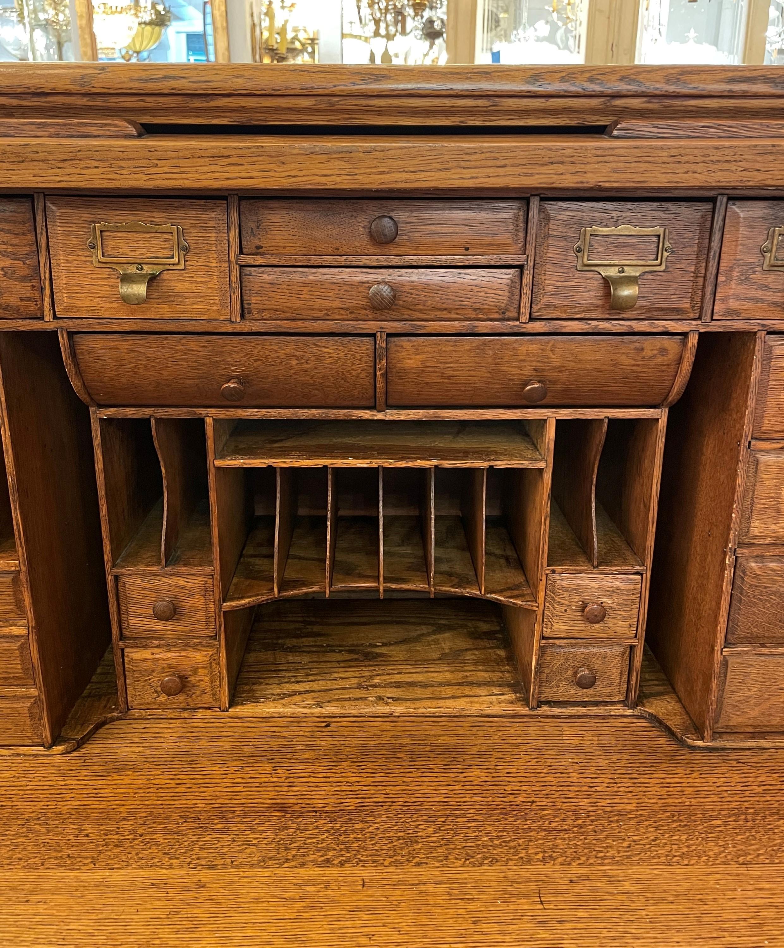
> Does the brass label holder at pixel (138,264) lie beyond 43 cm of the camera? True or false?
True
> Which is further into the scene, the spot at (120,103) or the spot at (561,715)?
spot at (561,715)
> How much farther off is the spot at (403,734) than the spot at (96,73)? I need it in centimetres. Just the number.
21
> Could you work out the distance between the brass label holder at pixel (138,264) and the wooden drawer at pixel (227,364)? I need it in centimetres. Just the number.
12
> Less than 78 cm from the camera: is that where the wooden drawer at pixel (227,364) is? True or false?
False
